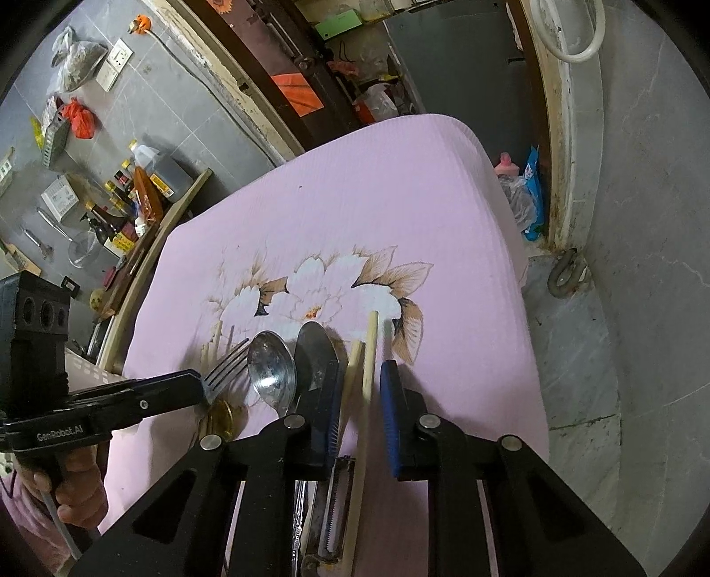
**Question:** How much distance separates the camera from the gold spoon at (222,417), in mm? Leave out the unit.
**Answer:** 135

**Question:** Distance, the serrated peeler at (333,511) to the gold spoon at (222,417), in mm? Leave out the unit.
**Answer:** 88

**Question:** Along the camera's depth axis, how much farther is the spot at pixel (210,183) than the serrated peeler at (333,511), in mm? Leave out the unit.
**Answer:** 612

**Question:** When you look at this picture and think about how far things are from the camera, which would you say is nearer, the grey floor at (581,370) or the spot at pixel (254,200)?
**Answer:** spot at pixel (254,200)

